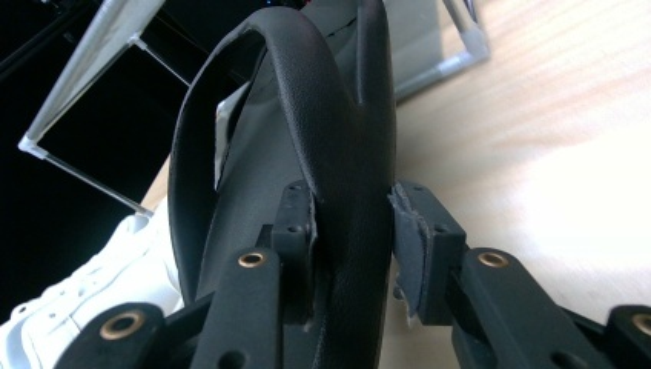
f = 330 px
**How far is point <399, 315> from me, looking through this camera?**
6.6 in

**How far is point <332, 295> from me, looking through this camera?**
3.0 in

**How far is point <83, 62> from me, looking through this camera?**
11.5 in

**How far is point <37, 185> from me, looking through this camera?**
44.4 in

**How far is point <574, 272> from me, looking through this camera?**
5.1 in

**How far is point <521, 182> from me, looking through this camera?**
6.4 in

